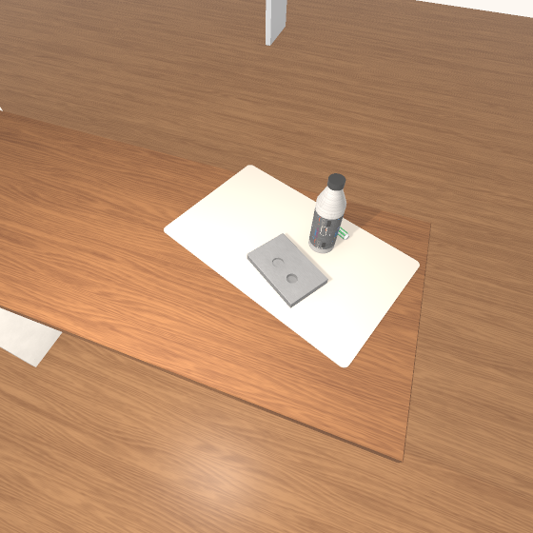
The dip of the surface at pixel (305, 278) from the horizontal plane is 0 deg.
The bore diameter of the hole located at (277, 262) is 1 inch.
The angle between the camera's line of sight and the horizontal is 56 deg.
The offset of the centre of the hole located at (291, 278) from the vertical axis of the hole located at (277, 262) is 2 inches.
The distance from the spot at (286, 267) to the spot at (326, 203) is 6 inches.
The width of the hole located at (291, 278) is 1 inch.
